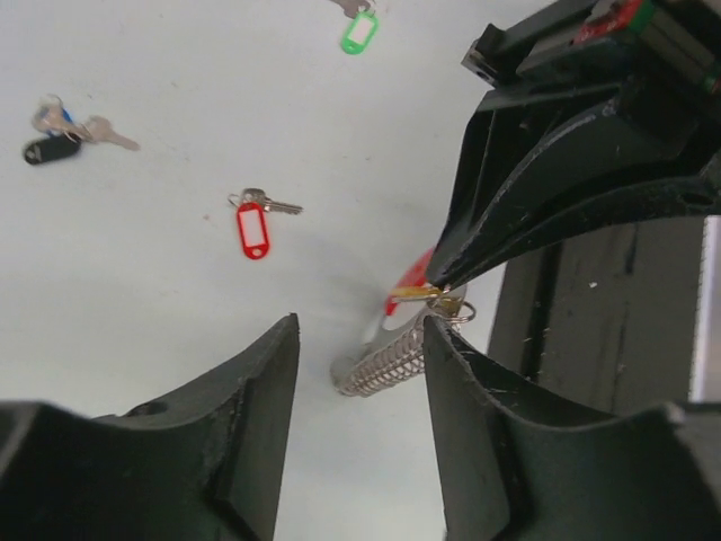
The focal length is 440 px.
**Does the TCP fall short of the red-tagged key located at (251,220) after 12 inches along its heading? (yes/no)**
no

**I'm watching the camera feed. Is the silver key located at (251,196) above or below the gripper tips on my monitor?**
The silver key located at (251,196) appears above the gripper tips in the picture.

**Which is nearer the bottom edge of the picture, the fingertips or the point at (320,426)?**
The point at (320,426) is closer to the bottom edge than the fingertips.

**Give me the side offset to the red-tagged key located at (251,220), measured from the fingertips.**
That's 3.5 inches to the left.

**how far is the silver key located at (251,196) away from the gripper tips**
The gap is 9.9 inches.

